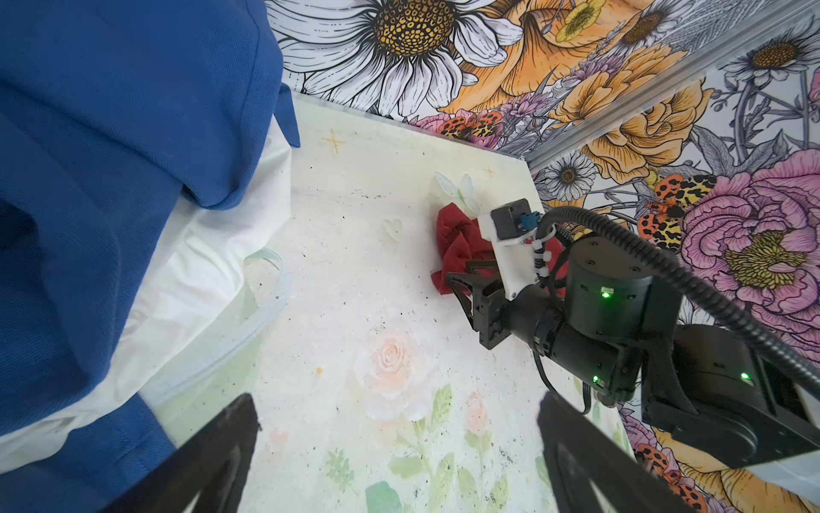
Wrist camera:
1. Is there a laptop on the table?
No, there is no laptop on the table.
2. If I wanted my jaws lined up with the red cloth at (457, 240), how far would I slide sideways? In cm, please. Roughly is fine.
right by 9 cm
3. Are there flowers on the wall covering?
Yes, the wall covering has large printed flowers.
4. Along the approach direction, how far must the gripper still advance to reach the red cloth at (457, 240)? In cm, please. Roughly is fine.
approx. 33 cm
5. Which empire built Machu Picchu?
The Inca Empire
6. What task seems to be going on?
Handling cloth with robot arms
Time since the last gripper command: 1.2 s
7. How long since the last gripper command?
It has been 1.2 s since the last gripper command.
